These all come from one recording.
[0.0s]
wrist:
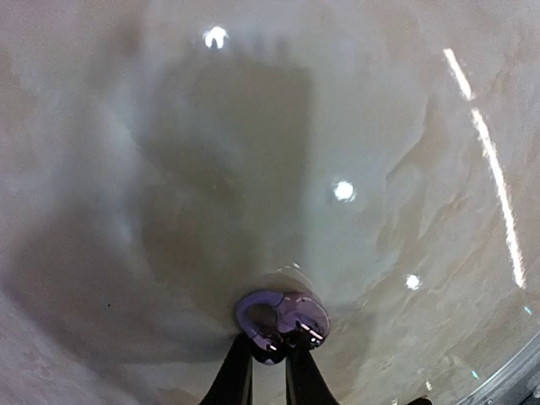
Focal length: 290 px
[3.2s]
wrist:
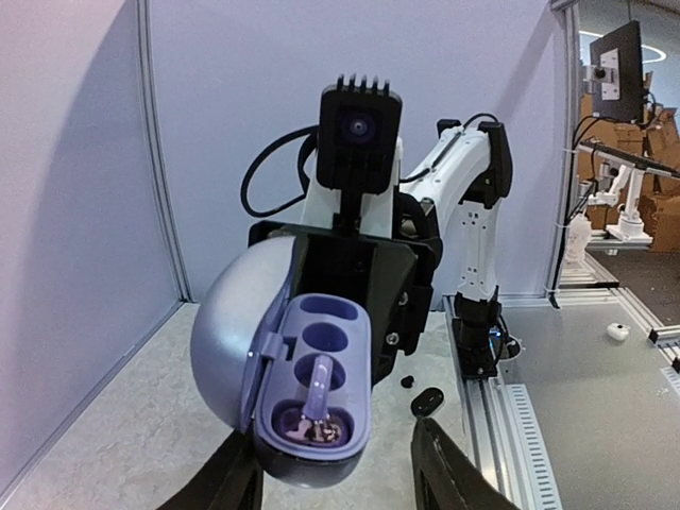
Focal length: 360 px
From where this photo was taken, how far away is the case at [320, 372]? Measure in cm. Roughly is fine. 8 cm.
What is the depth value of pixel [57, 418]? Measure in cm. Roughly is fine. 51 cm.
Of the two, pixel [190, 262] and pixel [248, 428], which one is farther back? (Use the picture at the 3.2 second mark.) Pixel [190, 262].
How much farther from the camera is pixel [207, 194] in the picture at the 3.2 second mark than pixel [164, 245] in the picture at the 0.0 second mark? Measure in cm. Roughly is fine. 82 cm.
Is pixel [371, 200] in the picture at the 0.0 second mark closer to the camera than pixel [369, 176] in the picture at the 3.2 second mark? Yes.
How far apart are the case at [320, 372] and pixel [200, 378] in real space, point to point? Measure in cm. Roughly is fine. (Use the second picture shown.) 3 cm.
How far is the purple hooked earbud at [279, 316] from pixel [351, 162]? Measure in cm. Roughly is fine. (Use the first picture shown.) 5 cm.
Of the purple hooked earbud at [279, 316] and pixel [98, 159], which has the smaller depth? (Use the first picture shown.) Pixel [98, 159].
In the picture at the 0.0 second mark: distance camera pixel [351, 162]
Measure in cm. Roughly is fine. 7 cm.
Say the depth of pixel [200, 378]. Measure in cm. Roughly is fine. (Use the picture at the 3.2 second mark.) 8 cm.
